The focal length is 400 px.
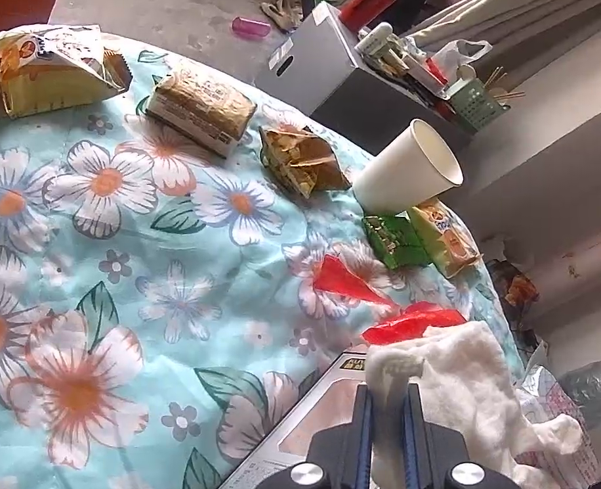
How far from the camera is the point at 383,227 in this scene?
35.7 centimetres

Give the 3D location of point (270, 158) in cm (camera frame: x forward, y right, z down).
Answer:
(31.8, -2.5, -6.9)

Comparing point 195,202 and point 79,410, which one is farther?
point 195,202

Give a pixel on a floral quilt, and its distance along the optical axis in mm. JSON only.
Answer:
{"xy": [59, 249], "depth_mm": 182}

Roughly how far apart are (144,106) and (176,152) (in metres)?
0.05

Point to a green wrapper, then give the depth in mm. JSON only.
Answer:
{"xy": [393, 239], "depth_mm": 355}

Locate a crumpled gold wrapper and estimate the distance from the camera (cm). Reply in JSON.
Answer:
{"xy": [302, 163], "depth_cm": 31.6}

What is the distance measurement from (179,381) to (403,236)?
251mm

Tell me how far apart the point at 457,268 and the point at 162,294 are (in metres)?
0.32

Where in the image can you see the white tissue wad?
[472,387]

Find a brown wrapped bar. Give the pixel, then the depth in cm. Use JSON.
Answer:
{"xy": [203, 108], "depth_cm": 27.0}

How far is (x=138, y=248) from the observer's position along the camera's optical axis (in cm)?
21.0

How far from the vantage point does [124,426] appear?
0.503 ft

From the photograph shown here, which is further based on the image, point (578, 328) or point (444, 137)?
point (578, 328)

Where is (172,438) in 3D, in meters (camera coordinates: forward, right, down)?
(0.159, -0.061, 0.082)

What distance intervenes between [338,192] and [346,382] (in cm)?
19.1

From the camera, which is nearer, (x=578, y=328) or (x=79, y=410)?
(x=79, y=410)

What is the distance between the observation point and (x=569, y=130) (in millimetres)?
1072

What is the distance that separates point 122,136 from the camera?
241 mm

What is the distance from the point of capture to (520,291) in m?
1.32

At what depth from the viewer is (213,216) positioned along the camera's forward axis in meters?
0.25

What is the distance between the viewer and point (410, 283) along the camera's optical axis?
13.78 inches

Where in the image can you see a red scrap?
(413,325)
